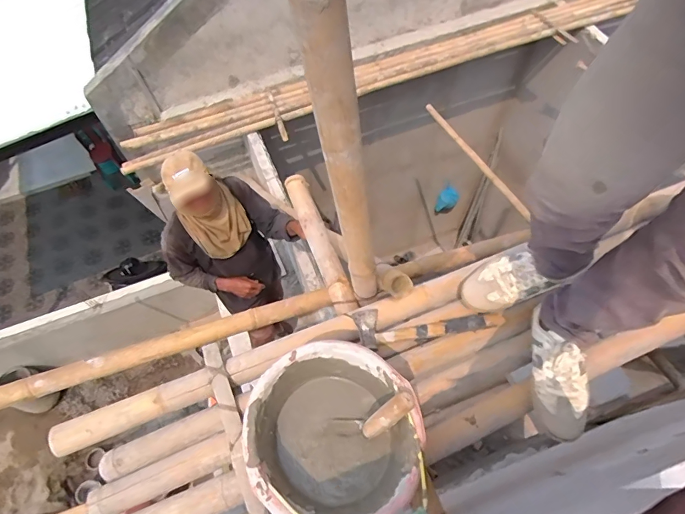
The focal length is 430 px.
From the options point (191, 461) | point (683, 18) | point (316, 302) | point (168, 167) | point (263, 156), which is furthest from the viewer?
point (263, 156)

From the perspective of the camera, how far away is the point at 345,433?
2.568 ft

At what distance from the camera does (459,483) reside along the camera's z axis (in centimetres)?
190.7

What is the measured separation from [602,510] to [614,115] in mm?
467

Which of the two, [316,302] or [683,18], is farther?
[316,302]

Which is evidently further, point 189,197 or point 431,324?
point 189,197

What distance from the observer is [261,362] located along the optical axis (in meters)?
0.924

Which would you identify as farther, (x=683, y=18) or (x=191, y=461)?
(x=191, y=461)

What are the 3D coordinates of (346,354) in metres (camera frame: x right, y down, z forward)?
(0.006, 0.171, 0.753)

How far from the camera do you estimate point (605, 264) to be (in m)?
0.735

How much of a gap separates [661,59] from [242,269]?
67.11 inches

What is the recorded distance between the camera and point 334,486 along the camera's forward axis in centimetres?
72.9

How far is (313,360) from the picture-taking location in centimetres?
79.2

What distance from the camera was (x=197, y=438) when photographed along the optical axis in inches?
34.10

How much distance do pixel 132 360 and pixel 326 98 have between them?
0.760 metres

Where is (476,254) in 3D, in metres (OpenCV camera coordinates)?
(0.407, -0.007, 1.323)

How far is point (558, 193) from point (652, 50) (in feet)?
0.583

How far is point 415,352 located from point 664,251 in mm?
498

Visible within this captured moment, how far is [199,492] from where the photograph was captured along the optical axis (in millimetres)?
807

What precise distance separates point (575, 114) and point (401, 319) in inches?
22.78

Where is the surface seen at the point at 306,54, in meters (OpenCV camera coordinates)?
(-0.039, -0.217, 0.452)

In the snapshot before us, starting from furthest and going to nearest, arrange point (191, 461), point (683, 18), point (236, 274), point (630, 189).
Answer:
point (236, 274), point (191, 461), point (630, 189), point (683, 18)

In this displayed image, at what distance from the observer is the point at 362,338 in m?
0.942
